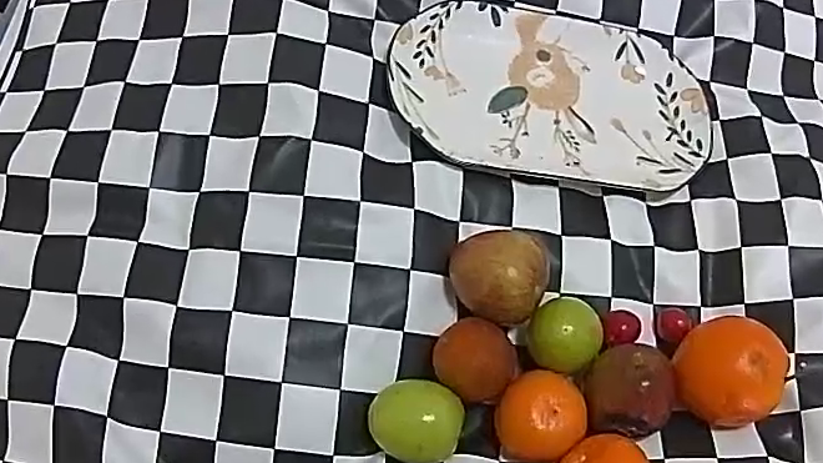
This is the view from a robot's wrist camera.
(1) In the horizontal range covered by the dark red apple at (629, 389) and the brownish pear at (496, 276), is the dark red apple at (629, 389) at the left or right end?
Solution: right
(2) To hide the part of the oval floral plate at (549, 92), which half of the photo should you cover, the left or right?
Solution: right
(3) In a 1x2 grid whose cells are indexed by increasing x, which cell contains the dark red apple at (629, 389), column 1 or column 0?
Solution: column 1
